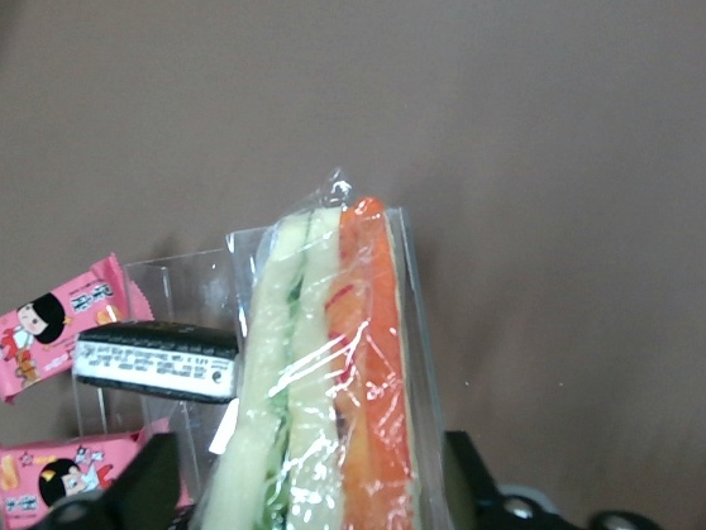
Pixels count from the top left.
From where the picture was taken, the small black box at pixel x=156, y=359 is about two hundred sixteen millimetres away.
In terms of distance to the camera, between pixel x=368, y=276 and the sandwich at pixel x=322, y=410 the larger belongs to pixel x=368, y=276.
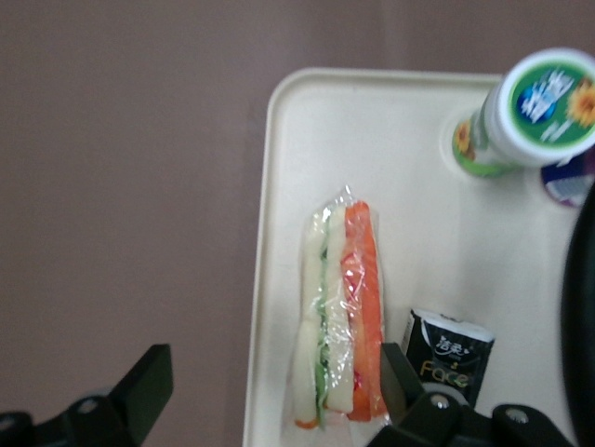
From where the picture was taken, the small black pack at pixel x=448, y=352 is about two hundred thirty-one millimetres away.
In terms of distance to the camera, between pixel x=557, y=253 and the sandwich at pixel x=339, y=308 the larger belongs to pixel x=557, y=253.
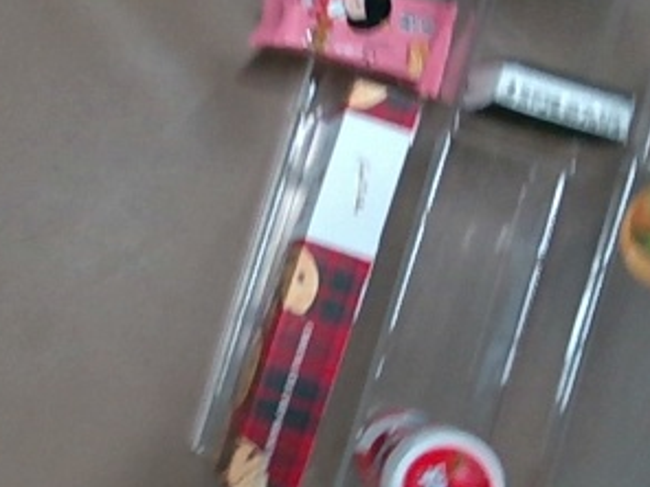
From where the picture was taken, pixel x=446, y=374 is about five hundred eighty-three millimetres away.
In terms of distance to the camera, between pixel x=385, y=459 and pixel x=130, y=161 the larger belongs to pixel x=130, y=161.
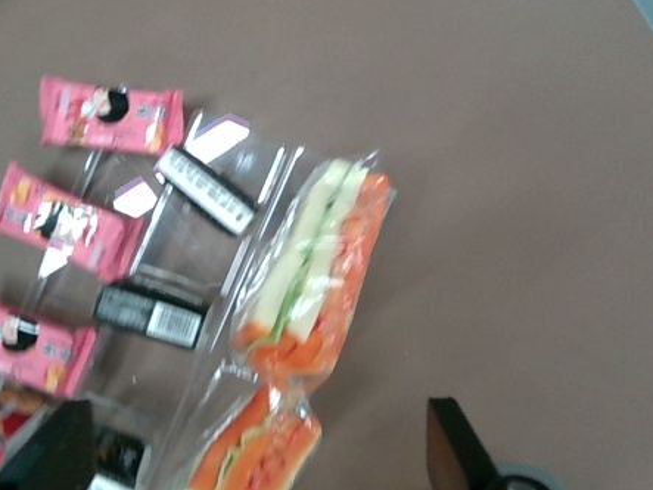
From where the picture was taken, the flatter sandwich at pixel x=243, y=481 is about two hundred ninety-six millimetres away.
